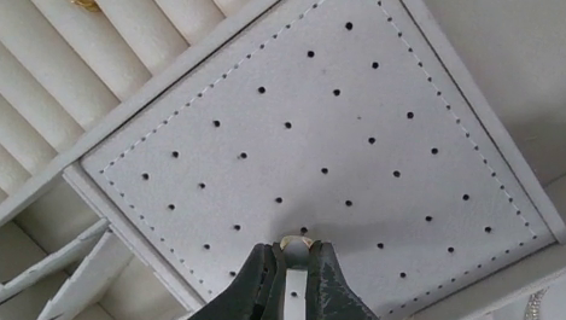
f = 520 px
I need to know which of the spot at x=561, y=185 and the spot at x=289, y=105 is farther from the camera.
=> the spot at x=561, y=185
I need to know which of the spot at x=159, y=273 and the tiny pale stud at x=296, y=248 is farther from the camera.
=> the spot at x=159, y=273
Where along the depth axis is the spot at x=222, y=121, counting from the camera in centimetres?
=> 14.5 centimeters
